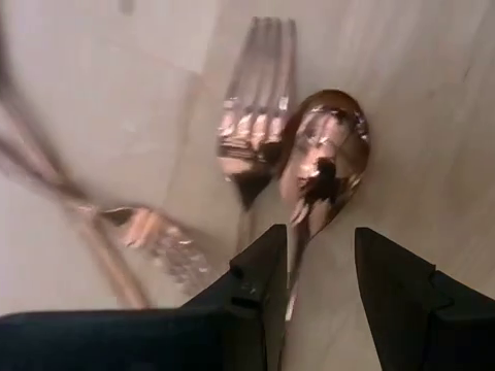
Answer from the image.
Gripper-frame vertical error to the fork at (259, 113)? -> up: 1.5 in
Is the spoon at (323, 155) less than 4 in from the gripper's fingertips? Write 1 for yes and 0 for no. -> 1
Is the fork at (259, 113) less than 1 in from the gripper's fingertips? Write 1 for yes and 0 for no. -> 0
